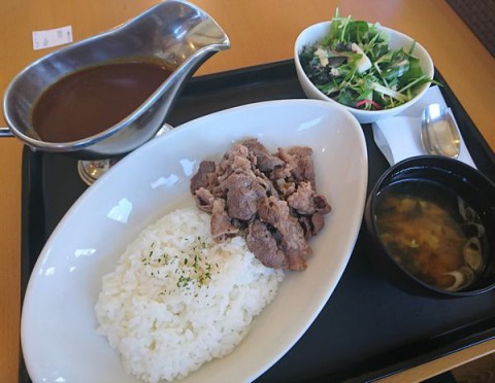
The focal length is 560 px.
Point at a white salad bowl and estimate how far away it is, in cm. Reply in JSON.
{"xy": [393, 44], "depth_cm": 53.7}
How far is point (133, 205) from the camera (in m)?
0.463
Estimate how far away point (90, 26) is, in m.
0.603
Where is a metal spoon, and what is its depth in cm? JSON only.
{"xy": [439, 132], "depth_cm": 49.8}
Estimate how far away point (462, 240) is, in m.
0.428
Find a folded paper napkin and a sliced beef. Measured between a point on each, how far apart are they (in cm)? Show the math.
Folded paper napkin: at (408, 131), depth ~ 50.1 cm
Sliced beef: at (263, 201), depth ~ 43.3 cm
Gap in the image plane ~ 14.4 cm
Depth gap = 50.1 - 43.3 = 6.8 cm
Total distance = sqrt(gap in the image plane**2 + depth gap**2) = sqrt(14.4**2 + 6.8**2) = 15.9 cm
